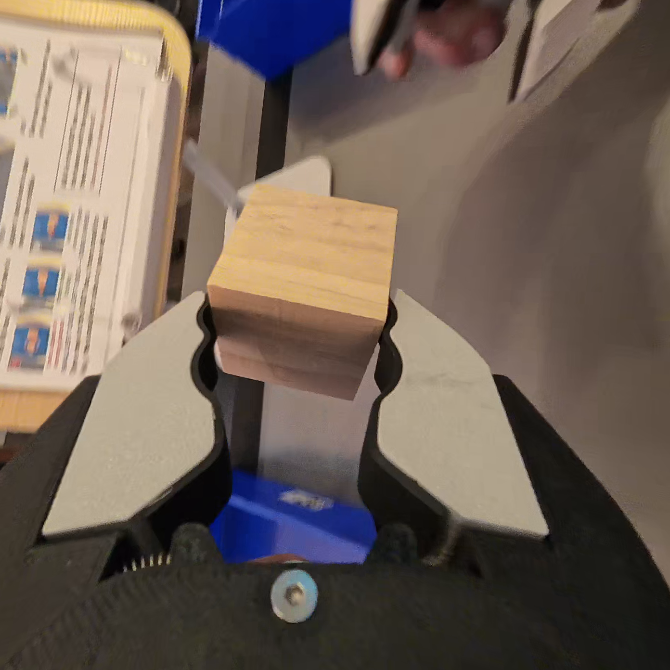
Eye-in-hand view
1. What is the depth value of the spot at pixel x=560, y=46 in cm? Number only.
13.9
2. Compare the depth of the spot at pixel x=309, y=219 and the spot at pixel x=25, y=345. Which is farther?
spot at pixel x=25, y=345
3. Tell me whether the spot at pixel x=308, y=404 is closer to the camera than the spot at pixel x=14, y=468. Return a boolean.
False
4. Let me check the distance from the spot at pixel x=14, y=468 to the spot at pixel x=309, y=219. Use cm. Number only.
10.0
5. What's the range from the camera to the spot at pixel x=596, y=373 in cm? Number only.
25.9
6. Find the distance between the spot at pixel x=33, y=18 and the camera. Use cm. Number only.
28.0
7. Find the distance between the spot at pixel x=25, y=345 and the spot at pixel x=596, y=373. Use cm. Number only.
37.8
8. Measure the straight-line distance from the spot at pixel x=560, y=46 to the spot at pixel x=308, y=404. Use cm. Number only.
31.2
